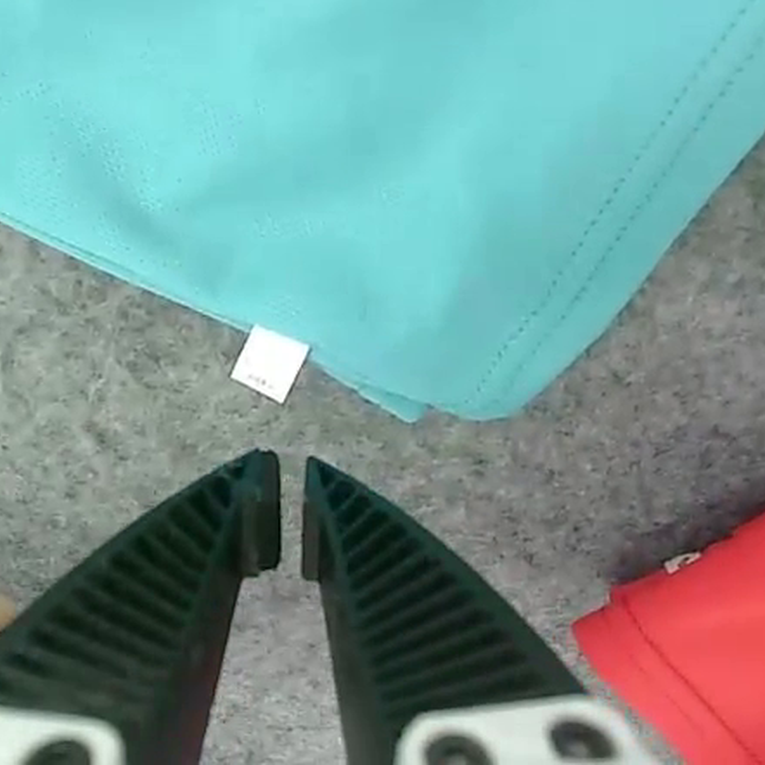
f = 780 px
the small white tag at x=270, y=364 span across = 1.6 cm
